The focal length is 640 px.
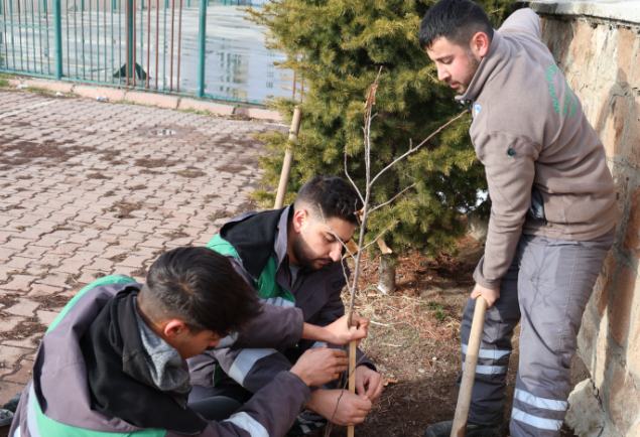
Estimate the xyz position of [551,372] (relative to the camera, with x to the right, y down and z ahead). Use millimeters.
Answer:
(957, 635, 2635)

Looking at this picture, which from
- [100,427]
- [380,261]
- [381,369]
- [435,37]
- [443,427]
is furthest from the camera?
[380,261]

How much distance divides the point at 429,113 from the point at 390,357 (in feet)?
5.10

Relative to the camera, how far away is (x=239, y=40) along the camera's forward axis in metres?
18.6

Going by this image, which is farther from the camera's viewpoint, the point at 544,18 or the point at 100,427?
the point at 544,18

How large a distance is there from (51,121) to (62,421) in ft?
26.1

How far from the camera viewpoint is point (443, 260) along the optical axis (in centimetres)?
514

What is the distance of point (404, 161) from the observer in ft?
13.4

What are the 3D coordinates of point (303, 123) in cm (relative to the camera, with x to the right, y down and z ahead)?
(-11, -63, 422)

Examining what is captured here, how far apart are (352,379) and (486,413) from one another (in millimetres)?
824

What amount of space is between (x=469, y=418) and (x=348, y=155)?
1790mm

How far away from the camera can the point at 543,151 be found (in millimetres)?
2502

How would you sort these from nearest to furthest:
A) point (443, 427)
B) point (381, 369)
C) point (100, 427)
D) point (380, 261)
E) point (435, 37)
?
point (100, 427)
point (435, 37)
point (443, 427)
point (381, 369)
point (380, 261)

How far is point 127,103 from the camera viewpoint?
10438 millimetres

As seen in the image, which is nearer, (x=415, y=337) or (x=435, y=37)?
(x=435, y=37)

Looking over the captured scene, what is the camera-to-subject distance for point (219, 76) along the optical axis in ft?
44.4

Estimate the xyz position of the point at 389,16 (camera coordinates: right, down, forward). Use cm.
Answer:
(41, -120, 378)

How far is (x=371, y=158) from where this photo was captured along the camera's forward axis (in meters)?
4.16

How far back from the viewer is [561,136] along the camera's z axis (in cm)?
247

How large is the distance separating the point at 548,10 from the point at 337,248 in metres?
2.35

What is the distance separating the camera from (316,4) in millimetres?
4020

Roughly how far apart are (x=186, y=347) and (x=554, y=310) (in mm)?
1551
